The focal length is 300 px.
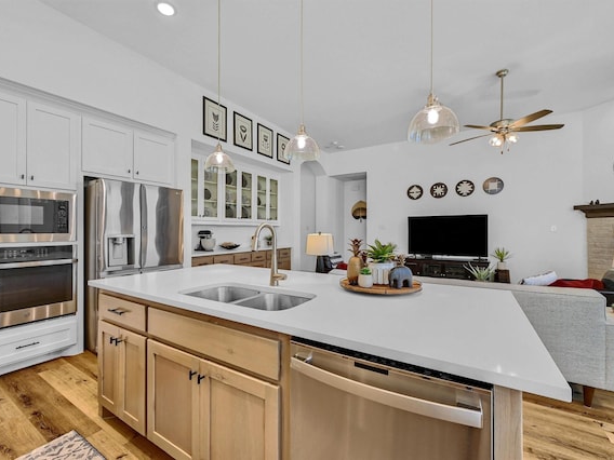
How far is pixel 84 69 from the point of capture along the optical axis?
269cm

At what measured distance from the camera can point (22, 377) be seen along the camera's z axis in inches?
89.5

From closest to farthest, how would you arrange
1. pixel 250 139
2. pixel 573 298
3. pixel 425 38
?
pixel 573 298, pixel 425 38, pixel 250 139

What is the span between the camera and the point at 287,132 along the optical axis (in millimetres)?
5669

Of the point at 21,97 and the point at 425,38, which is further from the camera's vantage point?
the point at 425,38

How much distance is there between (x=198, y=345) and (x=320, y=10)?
274 cm

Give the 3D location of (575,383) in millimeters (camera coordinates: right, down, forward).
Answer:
(1951, 1123, 2236)

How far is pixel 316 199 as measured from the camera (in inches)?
281

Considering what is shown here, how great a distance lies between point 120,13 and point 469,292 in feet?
11.4

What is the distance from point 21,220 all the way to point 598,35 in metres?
5.41

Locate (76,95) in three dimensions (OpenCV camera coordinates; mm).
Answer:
(-2110, -1227, 2609)

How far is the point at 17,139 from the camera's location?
7.61 feet

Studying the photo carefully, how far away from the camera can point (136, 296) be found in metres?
1.49

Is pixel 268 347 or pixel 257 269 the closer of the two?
pixel 268 347

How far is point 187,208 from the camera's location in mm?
3681

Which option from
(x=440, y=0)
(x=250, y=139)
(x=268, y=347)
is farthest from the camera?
(x=250, y=139)

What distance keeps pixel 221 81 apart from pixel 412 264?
4.46m

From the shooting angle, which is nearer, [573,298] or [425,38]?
[573,298]

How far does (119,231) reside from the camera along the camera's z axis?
2762 millimetres

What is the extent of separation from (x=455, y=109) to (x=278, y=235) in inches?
145

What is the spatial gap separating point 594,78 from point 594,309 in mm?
3351

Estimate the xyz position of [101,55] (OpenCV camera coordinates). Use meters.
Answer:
(-2.02, -1.71, 2.81)

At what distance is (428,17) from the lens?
262 centimetres
